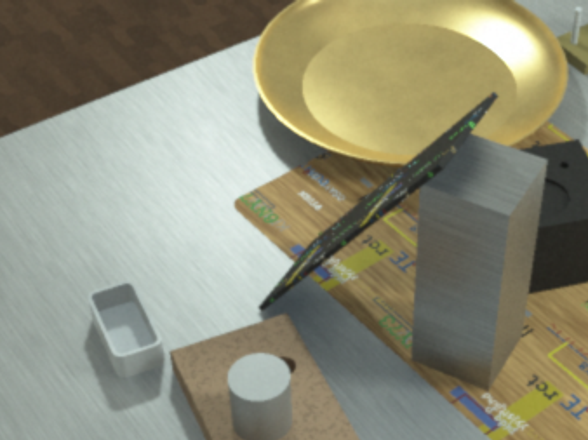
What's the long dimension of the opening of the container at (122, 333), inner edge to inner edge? about 6.0 cm
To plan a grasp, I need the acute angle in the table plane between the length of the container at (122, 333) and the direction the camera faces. about 21 degrees
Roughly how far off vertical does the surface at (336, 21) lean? about 65 degrees
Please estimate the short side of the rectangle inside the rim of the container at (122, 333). about 2.8 cm
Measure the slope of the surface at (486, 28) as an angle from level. about 24 degrees
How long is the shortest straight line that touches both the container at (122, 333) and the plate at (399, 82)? about 18.7 cm
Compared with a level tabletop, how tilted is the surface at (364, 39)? about 0 degrees
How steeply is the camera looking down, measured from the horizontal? about 43 degrees
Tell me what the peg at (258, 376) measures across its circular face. about 3.8 cm
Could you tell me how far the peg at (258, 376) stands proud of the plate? about 4.2 cm
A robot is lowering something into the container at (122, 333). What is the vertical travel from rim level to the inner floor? about 1.8 cm
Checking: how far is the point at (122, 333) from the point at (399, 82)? about 34.0 cm
